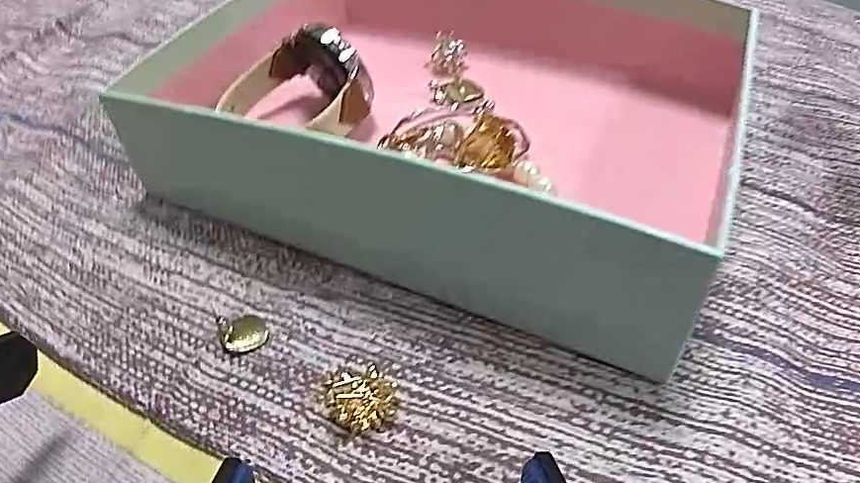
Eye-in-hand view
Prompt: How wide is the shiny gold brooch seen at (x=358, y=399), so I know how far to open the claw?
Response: Approx. 1.9 cm

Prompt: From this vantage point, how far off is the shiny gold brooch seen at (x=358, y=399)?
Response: Approx. 15.1 cm

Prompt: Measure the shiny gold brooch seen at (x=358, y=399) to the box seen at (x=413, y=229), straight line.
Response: Approx. 4.5 cm

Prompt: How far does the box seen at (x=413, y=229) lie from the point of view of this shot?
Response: Approx. 15.2 cm

